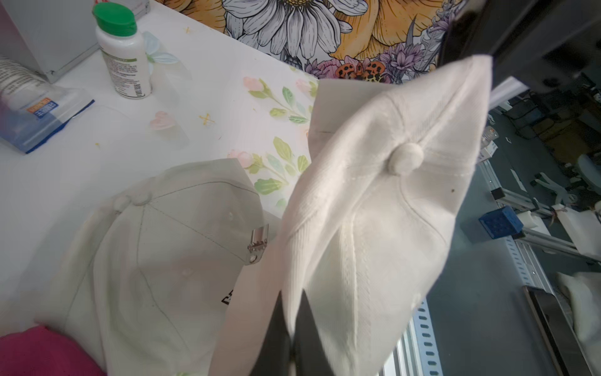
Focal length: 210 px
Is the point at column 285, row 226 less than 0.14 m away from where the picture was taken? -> Yes
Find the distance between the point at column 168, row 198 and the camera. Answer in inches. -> About 8.4 in.
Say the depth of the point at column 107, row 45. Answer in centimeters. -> Close to 26.2 cm.
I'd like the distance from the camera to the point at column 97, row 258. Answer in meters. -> 0.178 m from the camera.
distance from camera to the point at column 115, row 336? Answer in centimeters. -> It's about 16.8 cm away.
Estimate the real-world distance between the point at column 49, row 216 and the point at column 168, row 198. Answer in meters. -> It comes to 0.142 m.
